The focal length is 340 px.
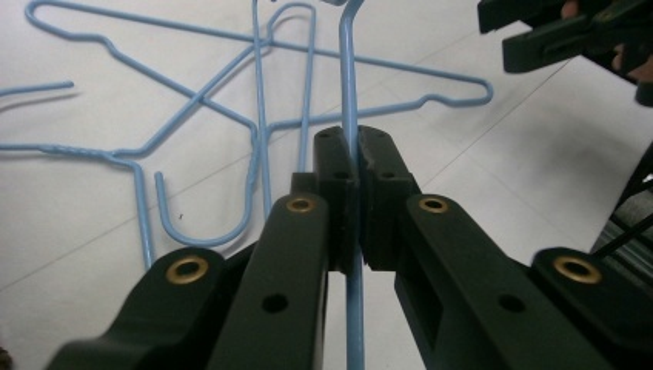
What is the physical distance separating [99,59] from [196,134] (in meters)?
0.104

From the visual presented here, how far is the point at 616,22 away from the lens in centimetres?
17.3

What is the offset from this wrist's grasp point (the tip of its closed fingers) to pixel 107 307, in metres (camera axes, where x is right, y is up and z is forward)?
(-0.110, -0.064, 0.052)

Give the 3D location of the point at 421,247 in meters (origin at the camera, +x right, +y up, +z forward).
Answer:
(0.019, -0.012, 0.067)

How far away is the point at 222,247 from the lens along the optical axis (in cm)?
18.6

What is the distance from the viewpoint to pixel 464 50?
34.3 cm

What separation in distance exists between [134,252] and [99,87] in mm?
132

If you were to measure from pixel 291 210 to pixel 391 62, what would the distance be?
0.882 ft

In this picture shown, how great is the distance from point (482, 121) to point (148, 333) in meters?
0.297

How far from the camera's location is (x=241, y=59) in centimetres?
26.3

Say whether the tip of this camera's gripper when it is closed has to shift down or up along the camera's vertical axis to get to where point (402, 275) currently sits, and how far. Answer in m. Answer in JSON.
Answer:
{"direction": "down", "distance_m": 0.026}

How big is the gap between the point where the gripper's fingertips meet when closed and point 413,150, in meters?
0.160

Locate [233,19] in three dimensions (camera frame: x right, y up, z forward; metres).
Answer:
(-0.085, 0.152, 0.304)

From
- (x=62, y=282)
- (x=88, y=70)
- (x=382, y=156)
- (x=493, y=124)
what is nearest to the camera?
(x=382, y=156)

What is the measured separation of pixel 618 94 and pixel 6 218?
510 mm

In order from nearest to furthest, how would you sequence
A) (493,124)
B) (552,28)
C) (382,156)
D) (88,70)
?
(382,156), (552,28), (88,70), (493,124)

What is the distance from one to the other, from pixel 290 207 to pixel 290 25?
286 mm

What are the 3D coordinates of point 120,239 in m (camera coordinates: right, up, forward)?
(-0.111, -0.029, 0.179)

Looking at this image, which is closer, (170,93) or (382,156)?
(382,156)

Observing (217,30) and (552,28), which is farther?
(217,30)

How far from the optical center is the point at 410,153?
252mm

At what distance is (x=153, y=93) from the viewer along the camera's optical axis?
239 millimetres

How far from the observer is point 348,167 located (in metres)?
0.088

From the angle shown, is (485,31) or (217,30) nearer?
(485,31)

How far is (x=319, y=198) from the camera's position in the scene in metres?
0.078

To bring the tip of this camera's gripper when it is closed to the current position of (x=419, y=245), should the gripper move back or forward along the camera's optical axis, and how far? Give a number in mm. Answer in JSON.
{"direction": "back", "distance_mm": 40}

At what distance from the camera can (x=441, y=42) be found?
1.128ft
